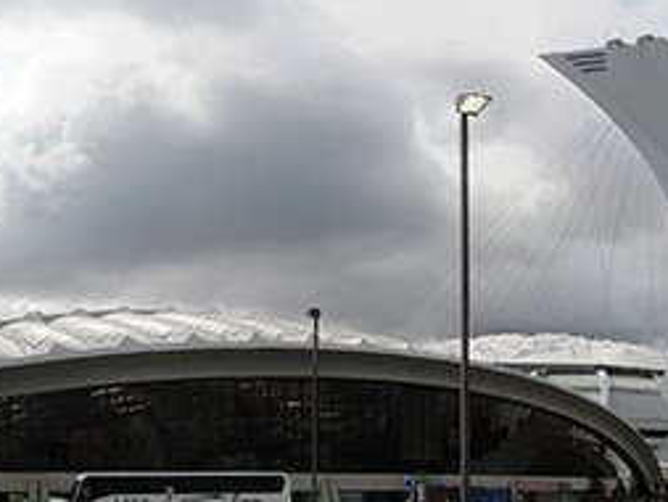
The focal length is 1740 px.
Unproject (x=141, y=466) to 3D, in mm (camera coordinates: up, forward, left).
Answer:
(-9074, 74141, 8073)

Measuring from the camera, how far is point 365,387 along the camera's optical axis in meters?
78.5

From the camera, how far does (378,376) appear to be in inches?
3068

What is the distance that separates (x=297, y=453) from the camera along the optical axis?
250 feet

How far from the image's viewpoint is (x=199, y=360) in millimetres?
73743

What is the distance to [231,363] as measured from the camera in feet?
244

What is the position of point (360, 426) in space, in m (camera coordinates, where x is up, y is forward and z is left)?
(-7.89, 78.25, -1.19)

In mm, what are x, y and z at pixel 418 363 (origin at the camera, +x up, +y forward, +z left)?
(-5042, 78167, -3799)

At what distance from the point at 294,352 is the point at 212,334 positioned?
3.95 m

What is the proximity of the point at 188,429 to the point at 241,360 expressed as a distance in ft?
12.1

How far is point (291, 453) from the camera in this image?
250 ft

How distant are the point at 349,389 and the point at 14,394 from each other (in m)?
14.9

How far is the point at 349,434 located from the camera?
7791 centimetres

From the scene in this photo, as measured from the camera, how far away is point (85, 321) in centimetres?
8120

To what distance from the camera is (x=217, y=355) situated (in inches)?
2906
